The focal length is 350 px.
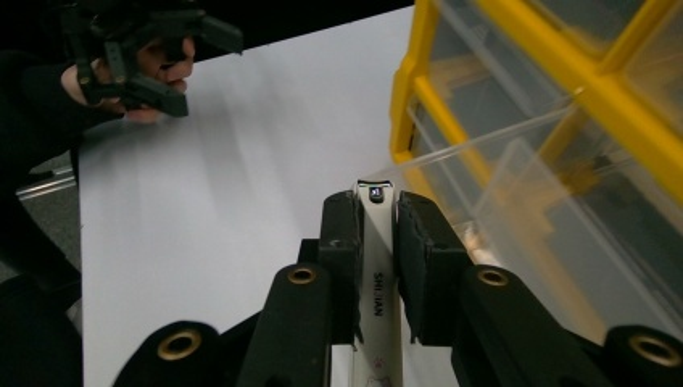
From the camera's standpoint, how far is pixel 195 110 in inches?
16.89

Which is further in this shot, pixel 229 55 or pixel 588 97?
pixel 229 55

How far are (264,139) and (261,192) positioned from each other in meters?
0.071

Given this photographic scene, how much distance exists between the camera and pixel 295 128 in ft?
1.345

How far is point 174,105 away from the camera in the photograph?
0.270 meters

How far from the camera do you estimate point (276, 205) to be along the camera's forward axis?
0.359 metres

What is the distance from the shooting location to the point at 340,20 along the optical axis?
21.51 inches

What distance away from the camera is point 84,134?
0.415m

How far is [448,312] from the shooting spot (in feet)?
0.237

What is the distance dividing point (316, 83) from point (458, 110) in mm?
245

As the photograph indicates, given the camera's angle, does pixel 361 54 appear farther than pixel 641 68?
Yes

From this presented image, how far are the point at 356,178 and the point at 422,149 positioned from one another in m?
0.078

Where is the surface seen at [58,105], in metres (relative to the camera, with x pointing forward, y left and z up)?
(0.333, 0.270, 0.085)

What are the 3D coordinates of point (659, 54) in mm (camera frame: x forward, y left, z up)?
(121, -111, 49)

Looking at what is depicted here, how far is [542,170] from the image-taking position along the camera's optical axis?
15.0 centimetres

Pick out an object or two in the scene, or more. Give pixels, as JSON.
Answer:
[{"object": "clear drawer", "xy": [516, 210]}]

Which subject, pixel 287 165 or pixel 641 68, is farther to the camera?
pixel 287 165

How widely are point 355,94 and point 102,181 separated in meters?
0.305
